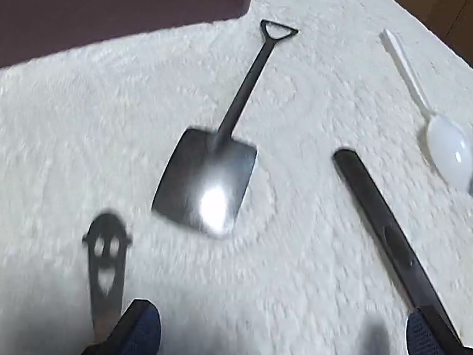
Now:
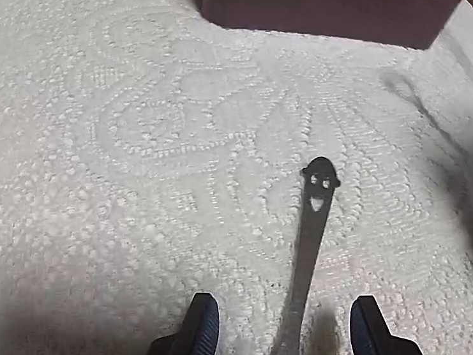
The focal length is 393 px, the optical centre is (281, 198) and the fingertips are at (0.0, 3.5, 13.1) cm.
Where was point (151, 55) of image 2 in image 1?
out of view
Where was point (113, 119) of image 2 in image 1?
out of view
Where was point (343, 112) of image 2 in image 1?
[97, 141]
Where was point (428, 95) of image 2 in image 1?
[233, 75]
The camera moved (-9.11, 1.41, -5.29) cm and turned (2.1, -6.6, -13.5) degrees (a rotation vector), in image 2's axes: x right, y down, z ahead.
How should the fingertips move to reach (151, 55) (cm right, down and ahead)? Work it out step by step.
In image 1: out of view, so can't triangulate
Estimated depth: about 20.4 cm
Right of the camera: about -7.3 cm
Down from the camera: about -8.1 cm
From the fingertips = (right, down, depth) - fingertips = (-7.3, -8.1, 20.4) - (0.0, 3.5, 13.1) = (-7.3, -11.6, 7.3) cm
Between the fingers? no
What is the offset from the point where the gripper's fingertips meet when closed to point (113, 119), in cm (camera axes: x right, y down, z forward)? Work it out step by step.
In image 1: out of view, so can't triangulate
Estimated depth: about 17.5 cm
Right of the camera: about -8.1 cm
Down from the camera: about -3.9 cm
From the fingertips = (right, down, depth) - fingertips = (-8.1, -3.9, 17.5) - (0.0, 3.5, 13.1) = (-8.1, -7.4, 4.4) cm
Between the fingers? no
